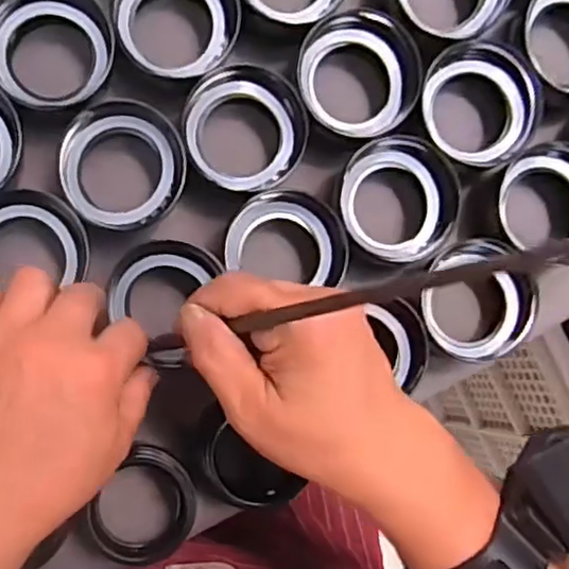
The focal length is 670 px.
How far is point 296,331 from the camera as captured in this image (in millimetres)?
275

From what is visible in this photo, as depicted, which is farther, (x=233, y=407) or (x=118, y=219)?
(x=118, y=219)

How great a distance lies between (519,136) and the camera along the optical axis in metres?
0.429

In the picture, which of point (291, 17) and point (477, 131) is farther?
point (477, 131)

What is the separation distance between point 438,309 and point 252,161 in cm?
14.6

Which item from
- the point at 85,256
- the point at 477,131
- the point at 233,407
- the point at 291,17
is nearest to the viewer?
the point at 233,407

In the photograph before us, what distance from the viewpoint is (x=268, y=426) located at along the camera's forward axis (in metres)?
0.283

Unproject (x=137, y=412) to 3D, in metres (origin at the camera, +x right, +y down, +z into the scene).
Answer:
(-0.073, 0.063, 0.321)

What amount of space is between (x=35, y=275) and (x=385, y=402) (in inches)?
6.61

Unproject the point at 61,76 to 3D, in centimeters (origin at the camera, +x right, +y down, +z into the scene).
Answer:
(-12.9, -11.7, 39.4)

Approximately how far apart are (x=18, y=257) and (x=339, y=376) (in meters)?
0.197

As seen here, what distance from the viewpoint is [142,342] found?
12.28 inches

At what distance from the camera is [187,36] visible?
0.414 m

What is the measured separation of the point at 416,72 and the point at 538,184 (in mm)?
113

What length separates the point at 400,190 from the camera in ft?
1.380

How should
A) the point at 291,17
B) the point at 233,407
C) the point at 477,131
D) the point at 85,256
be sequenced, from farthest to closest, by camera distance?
1. the point at 477,131
2. the point at 291,17
3. the point at 85,256
4. the point at 233,407

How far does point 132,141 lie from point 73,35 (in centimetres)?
7.0

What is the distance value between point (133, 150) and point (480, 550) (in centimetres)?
27.8

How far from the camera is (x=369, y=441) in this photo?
0.289m

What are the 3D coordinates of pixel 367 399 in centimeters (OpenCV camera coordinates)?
(3.5, 5.1, 29.6)

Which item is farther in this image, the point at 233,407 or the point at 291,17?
the point at 291,17

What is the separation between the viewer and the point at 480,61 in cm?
42.9

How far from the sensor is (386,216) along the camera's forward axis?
41.9 cm
